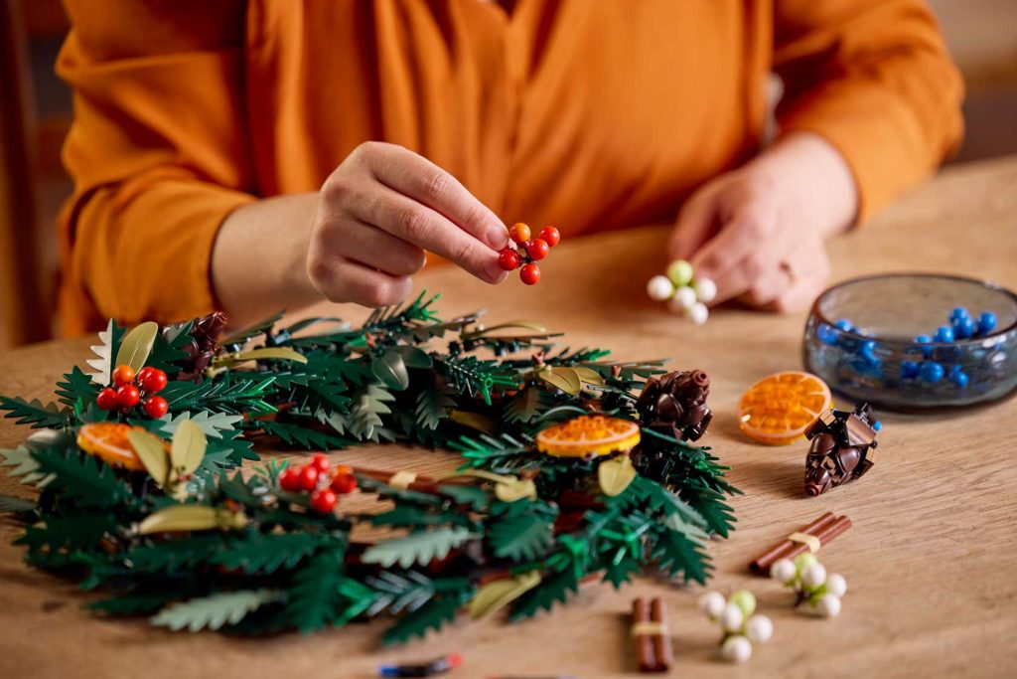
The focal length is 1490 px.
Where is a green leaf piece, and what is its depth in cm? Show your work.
Pixel: (214, 609)
Edge pixels: (152, 623), (282, 594)
Apparent size = √((282 − 152)² + (623 − 594)²) = 133 px
True size ≈ 5.8 cm
Distance from the camera = focal length × true size ÷ apparent size = 1490 × 5.8 ÷ 133 = 65.0 cm
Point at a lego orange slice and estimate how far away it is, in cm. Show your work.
Pixel: (588, 436)
Edge pixels: (537, 441), (638, 431)
Apparent size = √((638 − 537)² + (441 − 431)²) = 101 px
True size ≈ 4.9 cm
Distance from the camera = focal length × true size ÷ apparent size = 1490 × 4.9 ÷ 101 = 72.3 cm
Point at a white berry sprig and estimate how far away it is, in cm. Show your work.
Pixel: (810, 584)
Edge pixels: (776, 561), (840, 603)
Apparent size = √((840 − 776)² + (603 − 561)²) = 77 px
True size ≈ 3.5 cm
Distance from the camera = focal length × true size ÷ apparent size = 1490 × 3.5 ÷ 77 = 67.7 cm
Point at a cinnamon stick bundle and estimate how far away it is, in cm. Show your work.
Pixel: (801, 546)
Edge pixels: (750, 568), (847, 517)
Apparent size = √((847 − 750)² + (568 − 517)²) = 110 px
True size ≈ 5.3 cm
Distance from the camera = focal length × true size ÷ apparent size = 1490 × 5.3 ÷ 110 = 71.8 cm
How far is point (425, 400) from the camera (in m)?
0.818
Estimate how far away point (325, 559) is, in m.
0.651
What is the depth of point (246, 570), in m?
0.644
